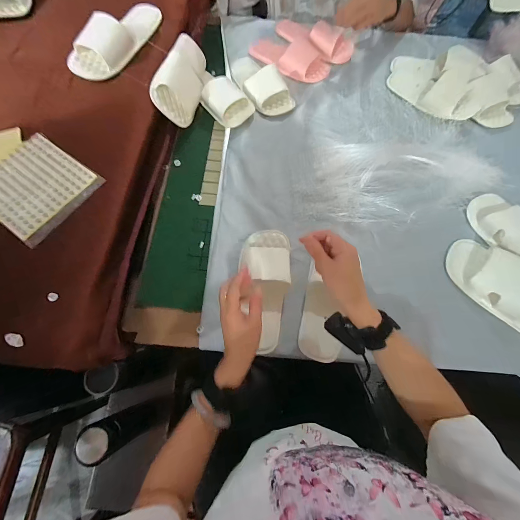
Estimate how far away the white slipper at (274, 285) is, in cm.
47.3
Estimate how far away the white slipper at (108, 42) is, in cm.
54.3
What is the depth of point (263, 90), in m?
0.617
